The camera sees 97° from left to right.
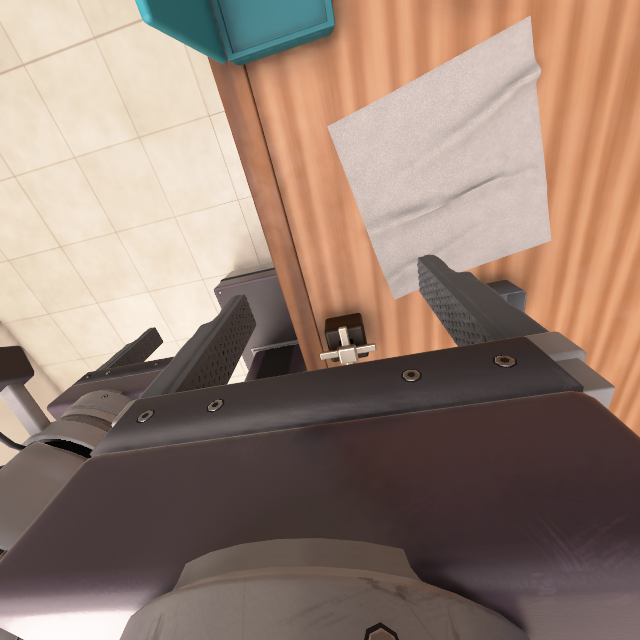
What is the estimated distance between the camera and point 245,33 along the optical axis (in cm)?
37.7

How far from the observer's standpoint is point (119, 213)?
125.3cm

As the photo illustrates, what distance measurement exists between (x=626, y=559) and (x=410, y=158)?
1.746 feet

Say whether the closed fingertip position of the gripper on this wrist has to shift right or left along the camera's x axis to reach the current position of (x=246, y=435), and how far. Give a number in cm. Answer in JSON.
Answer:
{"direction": "left", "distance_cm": 2.4}

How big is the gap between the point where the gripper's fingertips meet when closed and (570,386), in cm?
14.0

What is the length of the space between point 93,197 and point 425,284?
61.92 inches

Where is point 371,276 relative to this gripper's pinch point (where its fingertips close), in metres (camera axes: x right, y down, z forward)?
(0.095, -0.069, 0.377)

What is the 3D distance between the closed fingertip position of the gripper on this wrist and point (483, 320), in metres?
0.101

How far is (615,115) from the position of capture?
42.7 centimetres

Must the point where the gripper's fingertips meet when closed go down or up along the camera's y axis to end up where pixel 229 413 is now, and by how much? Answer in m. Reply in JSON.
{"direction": "down", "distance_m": 0.041}

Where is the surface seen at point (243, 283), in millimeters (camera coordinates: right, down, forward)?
(-304, -145, 1126)

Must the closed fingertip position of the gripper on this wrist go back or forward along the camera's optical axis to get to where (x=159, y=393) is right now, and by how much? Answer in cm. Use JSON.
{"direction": "back", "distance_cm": 8.0}

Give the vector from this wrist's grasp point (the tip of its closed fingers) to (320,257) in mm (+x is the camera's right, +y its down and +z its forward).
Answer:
(-6, -103, 363)

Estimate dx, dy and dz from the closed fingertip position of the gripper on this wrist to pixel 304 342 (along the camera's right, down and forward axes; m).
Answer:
(-0.042, 0.068, 0.447)

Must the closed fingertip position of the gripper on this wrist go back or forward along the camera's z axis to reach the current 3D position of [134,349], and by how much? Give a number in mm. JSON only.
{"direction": "forward", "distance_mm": 148}

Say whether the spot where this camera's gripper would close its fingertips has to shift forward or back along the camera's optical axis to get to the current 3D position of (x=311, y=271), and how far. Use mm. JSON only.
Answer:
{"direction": "forward", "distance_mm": 377}

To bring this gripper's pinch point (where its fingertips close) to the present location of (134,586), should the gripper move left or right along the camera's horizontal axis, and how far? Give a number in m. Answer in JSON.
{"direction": "left", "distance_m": 0.035}

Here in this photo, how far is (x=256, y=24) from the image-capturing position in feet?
1.223

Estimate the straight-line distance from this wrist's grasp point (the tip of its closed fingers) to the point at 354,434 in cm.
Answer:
13.5

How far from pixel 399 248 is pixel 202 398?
51.4 cm
